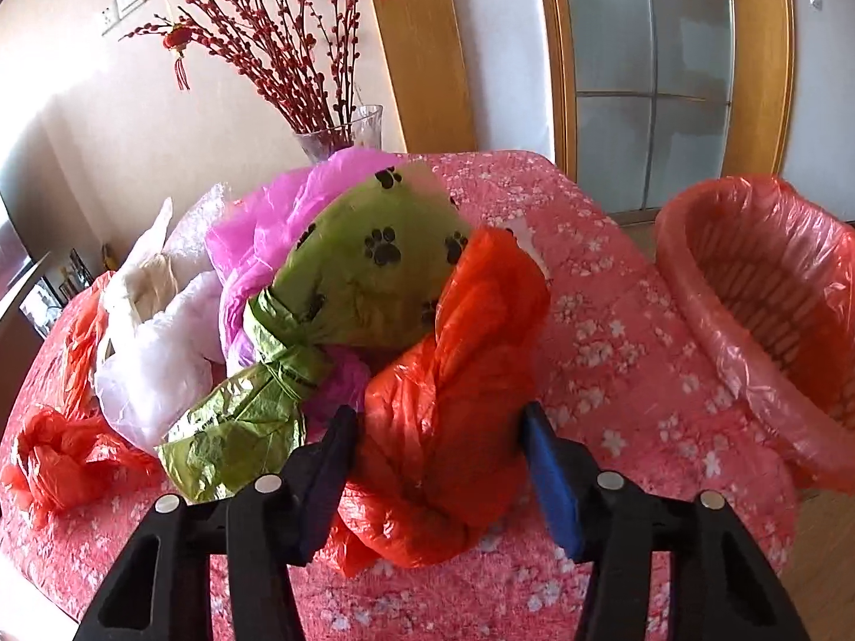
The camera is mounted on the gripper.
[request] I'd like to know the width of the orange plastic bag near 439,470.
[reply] 48mm
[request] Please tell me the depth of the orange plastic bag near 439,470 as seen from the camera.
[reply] 96mm
